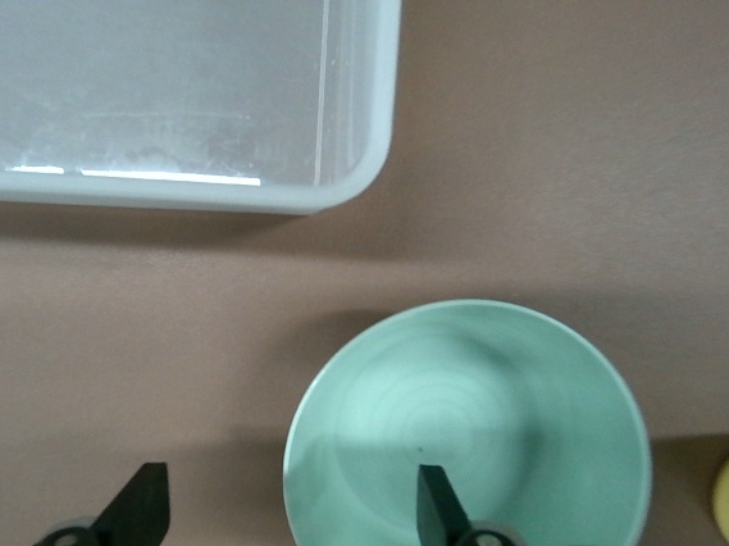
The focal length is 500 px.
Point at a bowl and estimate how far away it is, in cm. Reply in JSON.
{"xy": [486, 410], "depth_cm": 20.1}
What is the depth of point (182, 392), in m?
0.201
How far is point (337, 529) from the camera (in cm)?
18.2
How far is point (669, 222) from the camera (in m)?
0.195
